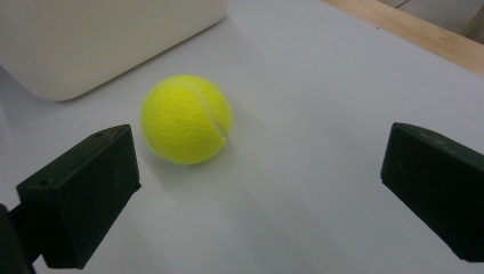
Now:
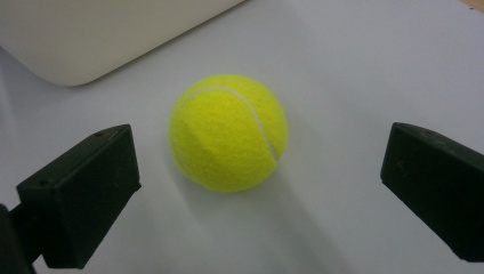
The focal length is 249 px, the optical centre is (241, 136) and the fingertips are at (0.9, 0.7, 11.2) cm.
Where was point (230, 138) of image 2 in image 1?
[183, 114]
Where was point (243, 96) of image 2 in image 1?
[193, 86]
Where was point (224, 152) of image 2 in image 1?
[179, 125]
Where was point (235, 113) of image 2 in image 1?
[186, 97]
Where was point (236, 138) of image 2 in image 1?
[188, 114]
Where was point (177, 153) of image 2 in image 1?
[146, 132]
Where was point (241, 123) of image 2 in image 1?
[191, 104]
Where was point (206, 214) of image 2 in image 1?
[174, 189]
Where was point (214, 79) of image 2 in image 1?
[172, 78]
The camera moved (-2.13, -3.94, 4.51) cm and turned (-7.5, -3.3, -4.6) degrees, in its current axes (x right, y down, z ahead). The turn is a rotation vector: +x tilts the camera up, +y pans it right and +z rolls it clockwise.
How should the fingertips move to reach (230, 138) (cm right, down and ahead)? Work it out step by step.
In image 1: (183, 114)
Lens distortion: small
Corrected for the turn = (183, 114) rotated by (7.5, 3.3, 4.6) degrees = (200, 77)
Parallax in y = 77 - 138 = -61 px
Pixels from centre = 77 - 136 = -59 px
Depth = (focal length × move down - pixels from centre × move ahead) / parallax = (249 × (-3.94) - (-59) × 4.51) / (-61) = (-981.06 - (-266.09)) / (-61) = -714.97 / (-61) = 11.7 cm
Right of the camera = (x - centre x) × depth / focal length = (230 - 241) × 11.7 / 249 = -0.5 cm
Down from the camera = (y - centre y) × depth / focal length = (138 - 136) × 11.7 / 249 = 0.1 cm
From the fingertips = (right, down, depth) - fingertips = (-0.5, 0.1, 11.7) - (0.9, 0.7, 11.2) = (-1.4, -0.6, 0.5) cm
Between the fingers? maybe
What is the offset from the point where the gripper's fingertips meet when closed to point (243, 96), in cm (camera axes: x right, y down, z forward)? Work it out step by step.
In image 1: (193, 86)
Lens distortion: small
Corrected for the turn = (193, 86) rotated by (7.5, 3.3, 4.6) degrees = (212, 48)
Parallax in y = 48 - 96 = -48 px
Pixels from centre = 48 - 136 = -88 px
Depth = (focal length × move down - pixels from centre × move ahead) / parallax = (249 × (-3.94) - (-88) × 4.51) / (-48) = (-981.06 - (-396.88)) / (-48) = -584.18 / (-48) = 12.2 cm
Right of the camera = (x - centre x) × depth / focal length = (243 - 241) × 12.2 / 249 = 0.1 cm
Down from the camera = (y - centre y) × depth / focal length = (96 - 136) × 12.2 / 249 = -2.0 cm
From the fingertips = (right, down, depth) - fingertips = (0.1, -2.0, 12.2) - (0.9, 0.7, 11.2) = (-0.8, -2.7, 1.0) cm
Between the fingers? no
